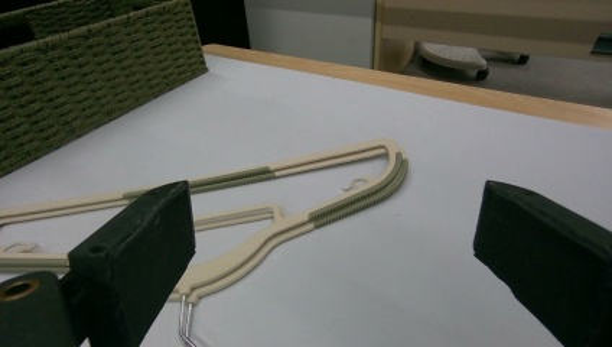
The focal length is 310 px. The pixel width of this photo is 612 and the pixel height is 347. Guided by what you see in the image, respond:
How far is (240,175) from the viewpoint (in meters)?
0.32

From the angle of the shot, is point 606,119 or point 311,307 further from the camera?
point 606,119

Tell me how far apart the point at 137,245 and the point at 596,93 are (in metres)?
2.06

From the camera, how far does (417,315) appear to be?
203 millimetres

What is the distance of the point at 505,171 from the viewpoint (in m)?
0.30

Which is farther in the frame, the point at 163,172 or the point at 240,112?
the point at 240,112

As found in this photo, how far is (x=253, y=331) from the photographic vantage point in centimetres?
20.5

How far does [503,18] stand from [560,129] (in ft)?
3.58

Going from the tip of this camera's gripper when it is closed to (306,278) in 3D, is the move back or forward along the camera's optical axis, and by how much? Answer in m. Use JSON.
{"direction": "forward", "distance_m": 0.119}

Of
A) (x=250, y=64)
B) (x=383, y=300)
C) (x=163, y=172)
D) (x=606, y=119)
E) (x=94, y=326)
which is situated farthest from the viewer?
(x=250, y=64)

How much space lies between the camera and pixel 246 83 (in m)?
0.50

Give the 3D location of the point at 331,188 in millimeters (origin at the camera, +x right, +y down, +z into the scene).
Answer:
(25, 15, 301)

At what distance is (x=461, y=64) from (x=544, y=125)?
1.54 meters

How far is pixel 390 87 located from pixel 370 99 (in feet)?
0.27

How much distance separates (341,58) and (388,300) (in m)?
1.55

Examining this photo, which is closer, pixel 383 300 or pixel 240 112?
pixel 383 300

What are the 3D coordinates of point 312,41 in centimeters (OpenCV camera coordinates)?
(3.7, -68.9, 163.8)

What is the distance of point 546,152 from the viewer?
0.31 metres

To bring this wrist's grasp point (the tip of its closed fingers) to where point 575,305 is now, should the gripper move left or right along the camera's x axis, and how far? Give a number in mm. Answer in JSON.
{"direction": "right", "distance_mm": 48}

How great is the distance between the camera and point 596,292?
2.41 inches

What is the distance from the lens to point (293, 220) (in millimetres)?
266

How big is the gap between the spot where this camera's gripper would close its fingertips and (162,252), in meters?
0.06

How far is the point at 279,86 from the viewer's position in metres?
0.49

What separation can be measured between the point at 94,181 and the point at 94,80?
154 mm

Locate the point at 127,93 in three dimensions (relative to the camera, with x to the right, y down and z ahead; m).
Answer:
(-0.257, -0.115, 0.451)

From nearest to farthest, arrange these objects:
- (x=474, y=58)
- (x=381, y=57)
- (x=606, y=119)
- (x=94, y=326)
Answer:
(x=94, y=326)
(x=606, y=119)
(x=381, y=57)
(x=474, y=58)

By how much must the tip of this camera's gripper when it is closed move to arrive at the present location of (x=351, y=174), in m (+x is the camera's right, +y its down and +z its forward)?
(0.037, -0.005, 0.202)
